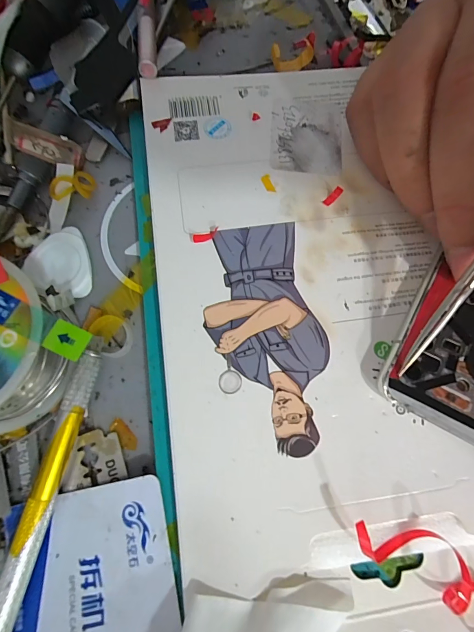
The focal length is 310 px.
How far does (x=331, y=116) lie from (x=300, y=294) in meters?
0.086

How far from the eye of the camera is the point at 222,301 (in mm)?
111

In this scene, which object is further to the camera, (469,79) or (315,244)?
(315,244)

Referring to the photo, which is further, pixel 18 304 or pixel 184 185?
pixel 184 185

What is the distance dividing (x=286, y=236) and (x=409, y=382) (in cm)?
6.6

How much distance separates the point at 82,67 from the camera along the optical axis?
0.141 m

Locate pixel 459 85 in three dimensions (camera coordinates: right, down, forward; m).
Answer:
(0.058, -0.060, 0.081)

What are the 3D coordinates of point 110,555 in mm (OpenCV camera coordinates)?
(-39, 73, 96)

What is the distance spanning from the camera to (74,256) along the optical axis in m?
0.126

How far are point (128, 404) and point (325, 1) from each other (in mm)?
225

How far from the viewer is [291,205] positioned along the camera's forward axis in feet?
0.404

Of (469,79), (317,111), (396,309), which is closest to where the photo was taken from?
(469,79)

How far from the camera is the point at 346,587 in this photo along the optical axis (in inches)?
3.52

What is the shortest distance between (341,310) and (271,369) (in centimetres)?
3.3

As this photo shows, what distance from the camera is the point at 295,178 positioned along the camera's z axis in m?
0.127

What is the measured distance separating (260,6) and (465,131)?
15.3cm

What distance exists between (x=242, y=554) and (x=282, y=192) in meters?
0.125

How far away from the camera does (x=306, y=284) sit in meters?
0.115

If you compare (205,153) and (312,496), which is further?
(205,153)

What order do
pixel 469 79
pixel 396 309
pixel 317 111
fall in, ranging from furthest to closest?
1. pixel 317 111
2. pixel 396 309
3. pixel 469 79

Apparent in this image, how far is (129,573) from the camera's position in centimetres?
9.4

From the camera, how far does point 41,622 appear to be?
0.302 feet

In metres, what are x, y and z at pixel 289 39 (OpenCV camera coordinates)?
(0.027, -0.143, 0.162)
